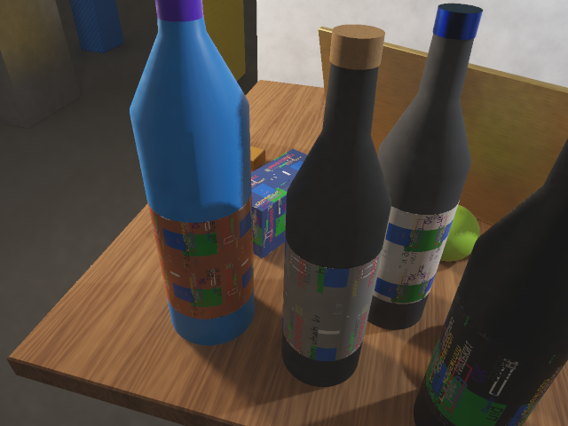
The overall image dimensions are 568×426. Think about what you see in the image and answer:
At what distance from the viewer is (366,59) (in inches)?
9.64

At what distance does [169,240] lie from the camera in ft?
1.176

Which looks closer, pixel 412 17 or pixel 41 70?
pixel 412 17

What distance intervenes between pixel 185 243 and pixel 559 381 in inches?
14.48

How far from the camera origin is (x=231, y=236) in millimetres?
363

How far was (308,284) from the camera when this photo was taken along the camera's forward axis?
328mm

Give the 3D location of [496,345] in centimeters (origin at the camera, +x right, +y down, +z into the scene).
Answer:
(12.9, 8.1, 26.6)

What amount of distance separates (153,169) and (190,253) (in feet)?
0.258

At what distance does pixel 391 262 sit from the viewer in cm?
40.3

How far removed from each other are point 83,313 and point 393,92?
0.449 meters

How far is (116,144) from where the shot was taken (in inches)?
82.06

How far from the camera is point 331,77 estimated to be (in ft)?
0.857

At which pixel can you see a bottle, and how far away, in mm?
(335, 221), 288 mm

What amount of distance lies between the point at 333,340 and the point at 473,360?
0.112 metres

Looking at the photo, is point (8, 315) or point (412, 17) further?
point (8, 315)

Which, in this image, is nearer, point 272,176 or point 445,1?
point 272,176

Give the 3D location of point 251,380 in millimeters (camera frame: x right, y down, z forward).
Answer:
(-30, 154, 405)

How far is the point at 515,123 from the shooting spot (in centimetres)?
47.6
